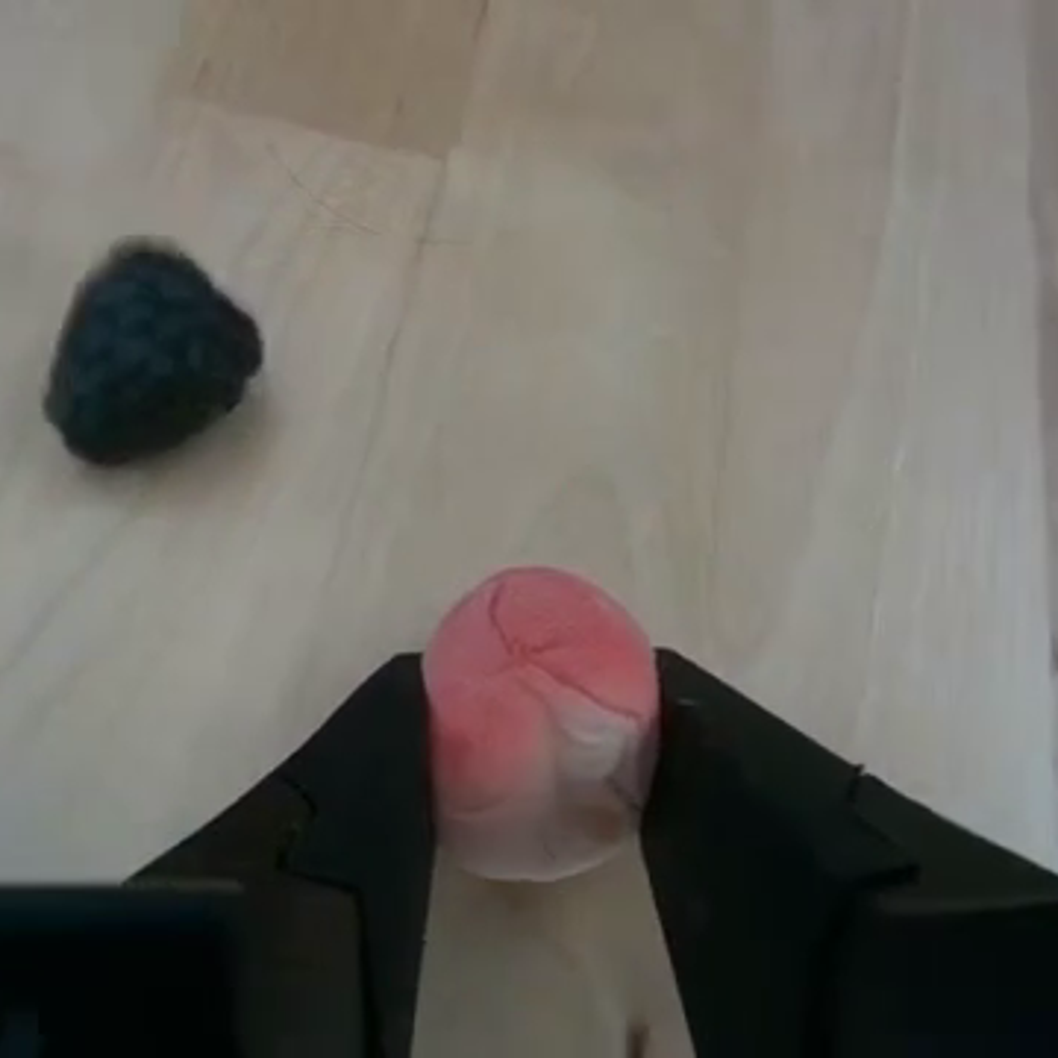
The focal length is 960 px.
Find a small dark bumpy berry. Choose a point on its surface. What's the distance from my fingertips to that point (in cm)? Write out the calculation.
Where the fingertips would meet: pixel (511, 705), depth ≈ 11.0 cm
Small dark bumpy berry: pixel (163, 348), depth ≈ 10.7 cm
Ahead = object depth − fingertip depth = 10.7 − 11.0 = -0.3 cm
Right of the fingertips ≈ -3.9 cm
Down from the fingertips ≈ -4.0 cm
Total distance = √(ahead² + right² + down²) = √((-0.3)² + (-3.9)² + (-4.0)²) = 5.6 cm
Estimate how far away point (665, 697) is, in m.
0.093
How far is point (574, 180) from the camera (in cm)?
14.6
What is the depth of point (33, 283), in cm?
12.8
